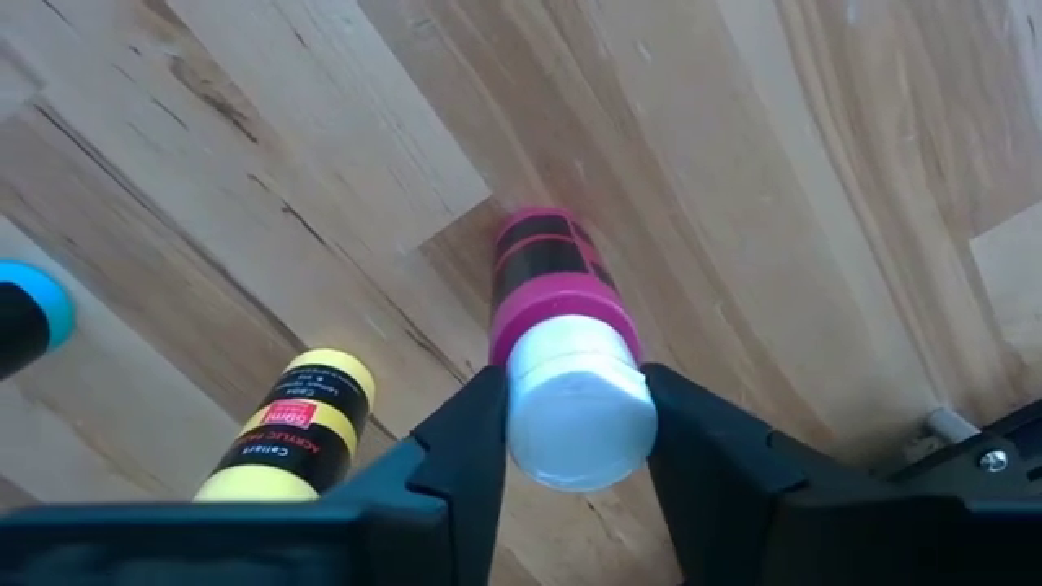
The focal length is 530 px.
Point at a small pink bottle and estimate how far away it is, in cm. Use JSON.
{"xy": [557, 332], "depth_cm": 10.3}
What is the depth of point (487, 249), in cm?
18.2
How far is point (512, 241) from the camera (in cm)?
15.7
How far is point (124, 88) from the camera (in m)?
0.155
